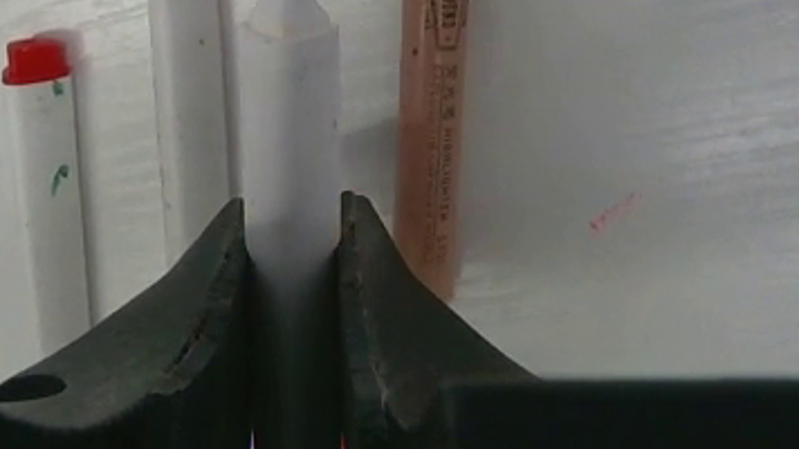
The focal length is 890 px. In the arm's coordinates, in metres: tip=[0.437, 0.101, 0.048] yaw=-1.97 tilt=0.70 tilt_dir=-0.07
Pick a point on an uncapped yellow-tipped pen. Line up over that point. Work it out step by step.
Uncapped yellow-tipped pen: pixel (290, 75)
Going straight down, the gripper lands at: (330, 185)
Error right in the picture: about 0.009 m, after correcting for the viewing angle (in raw pixels, the point is left of the landing spot)
Error up in the picture: about 0.030 m
Picture right, in the arm's axes = (cos(yaw), sin(yaw)) = (cos(-1.97), sin(-1.97)) = (-0.389, -0.921)
Picture up, in the arm's axes = (-sin(yaw), cos(yaw)) = (0.921, -0.389)
Move = error right * picture right + error up * picture up = 0.009 * (-0.389, -0.921) + 0.030 * (0.921, -0.389) = (0.024, -0.020) m
Goal = tip + move = (0.437, 0.101) + (0.024, -0.020) = (0.461, 0.081) m
Distance to move = sqrt(0.024^2 + (-0.020)^2) = 0.031 m
Already lined up (within 0.02 m)? 0.031 >= 0.02, so no
